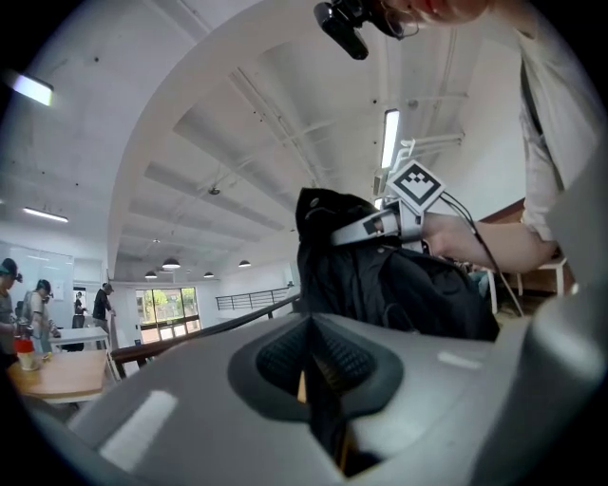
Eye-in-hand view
Relative to the camera, point 217,321 sits at a depth of 6.84 meters.
From the lens, point 257,174 is about 2.94 meters away.
Seen from the camera, of point 222,140 and point 268,310 the further one is point 222,140.
From where the picture was taken, point 180,187 is about 2.49 meters away.
Along the camera's viewing axis, point 191,308 is 6.30 meters out.
